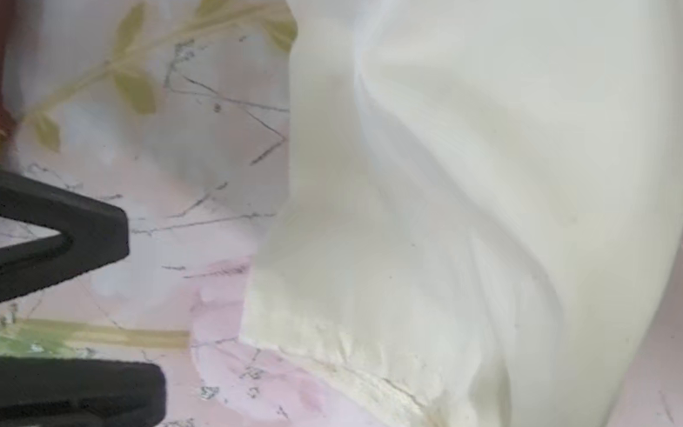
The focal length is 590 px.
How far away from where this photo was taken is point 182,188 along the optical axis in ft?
0.941

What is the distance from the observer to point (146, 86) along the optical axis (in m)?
0.306

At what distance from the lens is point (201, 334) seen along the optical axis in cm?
26.9

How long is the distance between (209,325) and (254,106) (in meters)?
0.089

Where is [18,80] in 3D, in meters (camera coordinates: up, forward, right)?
(0.056, 0.342, -0.144)

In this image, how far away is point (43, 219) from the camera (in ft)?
0.591

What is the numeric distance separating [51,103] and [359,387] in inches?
7.93

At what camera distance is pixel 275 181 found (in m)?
0.265

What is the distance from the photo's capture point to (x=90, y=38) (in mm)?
326

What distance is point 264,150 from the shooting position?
27.0 cm

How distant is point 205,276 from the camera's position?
0.896 ft

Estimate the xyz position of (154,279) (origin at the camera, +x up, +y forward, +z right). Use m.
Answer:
(-0.028, 0.285, -0.076)

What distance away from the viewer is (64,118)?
325mm

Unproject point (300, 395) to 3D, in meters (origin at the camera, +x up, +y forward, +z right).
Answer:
(-0.068, 0.242, -0.014)

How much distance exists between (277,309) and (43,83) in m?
0.165
